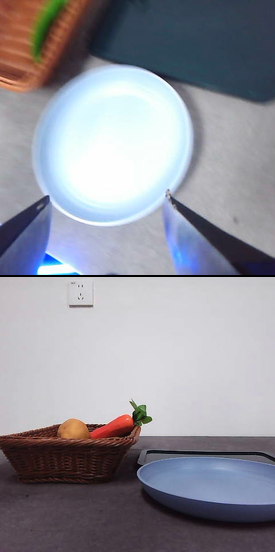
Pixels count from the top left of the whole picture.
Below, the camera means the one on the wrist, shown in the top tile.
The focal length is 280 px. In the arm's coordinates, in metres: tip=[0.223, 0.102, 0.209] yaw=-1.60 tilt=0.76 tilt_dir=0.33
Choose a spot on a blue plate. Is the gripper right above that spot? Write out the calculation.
Blue plate: at (112, 143)
Where the gripper would land: (163, 227)
Error right in the image: about -0.060 m
Error up in the image: about 0.105 m
Image right, in the arm's axes = (cos(yaw), sin(yaw)) = (cos(-1.60), sin(-1.60)) = (-0.029, -1.000)
Image up, in the arm's axes = (-sin(yaw), cos(yaw)) = (1.000, -0.029)
Move = error right * image right + error up * image up = -0.060 * (-0.029, -1.000) + 0.105 * (1.000, -0.029) = (0.107, 0.057) m
Target = tip + move = (0.223, 0.102) + (0.107, 0.057) = (0.330, 0.159) m
Length of the move = sqrt(0.107^2 + 0.057^2) = 0.121 m
Lined up (within 0.02 m)? 0.121 >= 0.02, so no
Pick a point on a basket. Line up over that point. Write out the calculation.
Basket: at (10, 49)
Where the gripper would land: (163, 227)
Error right in the image: about -0.232 m
Error up in the image: about 0.283 m
Image right, in the arm's axes = (cos(yaw), sin(yaw)) = (cos(-1.60), sin(-1.60)) = (-0.029, -1.000)
Image up, in the arm's axes = (-sin(yaw), cos(yaw)) = (1.000, -0.029)
Move = error right * image right + error up * image up = -0.232 * (-0.029, -1.000) + 0.283 * (1.000, -0.029) = (0.290, 0.224) m
Target = tip + move = (0.223, 0.102) + (0.290, 0.224) = (0.513, 0.326) m
Length of the move = sqrt(0.290^2 + 0.224^2) = 0.366 m
Lined up before the move (within 0.02 m)? 0.366 >= 0.02, so no
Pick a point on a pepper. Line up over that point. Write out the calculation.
Pepper: at (46, 22)
Where the gripper would land: (163, 227)
Error right in the image: about -0.145 m
Error up in the image: about 0.283 m
Image right, in the arm's axes = (cos(yaw), sin(yaw)) = (cos(-1.60), sin(-1.60)) = (-0.029, -1.000)
Image up, in the arm's axes = (-sin(yaw), cos(yaw)) = (1.000, -0.029)
Move = error right * image right + error up * image up = -0.145 * (-0.029, -1.000) + 0.283 * (1.000, -0.029) = (0.287, 0.137) m
Target = tip + move = (0.223, 0.102) + (0.287, 0.137) = (0.510, 0.239) m
Length of the move = sqrt(0.287^2 + 0.137^2) = 0.318 m
Lined up before the move (within 0.02 m)? 0.318 >= 0.02, so no
